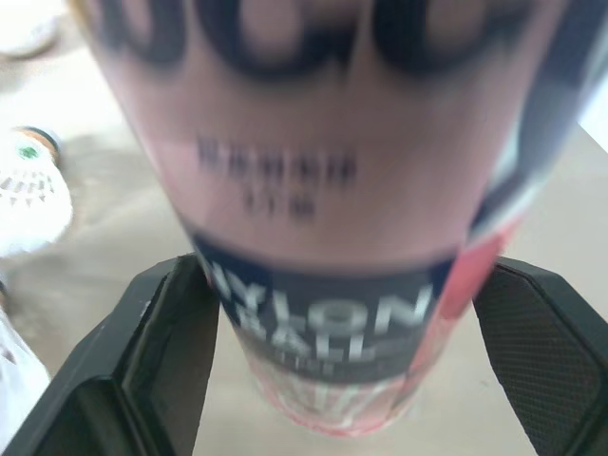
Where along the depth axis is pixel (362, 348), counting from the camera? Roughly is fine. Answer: I'd estimate 0.06 m.
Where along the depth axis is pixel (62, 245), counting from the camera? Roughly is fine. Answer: I'd estimate 0.17 m.
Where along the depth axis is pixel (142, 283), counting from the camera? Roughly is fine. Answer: I'd estimate 0.07 m.
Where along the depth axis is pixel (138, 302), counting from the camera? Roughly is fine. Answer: I'd estimate 0.06 m.
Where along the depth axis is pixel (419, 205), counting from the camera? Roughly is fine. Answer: I'd estimate 0.05 m.
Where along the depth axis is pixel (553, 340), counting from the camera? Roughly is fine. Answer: I'd estimate 0.06 m.
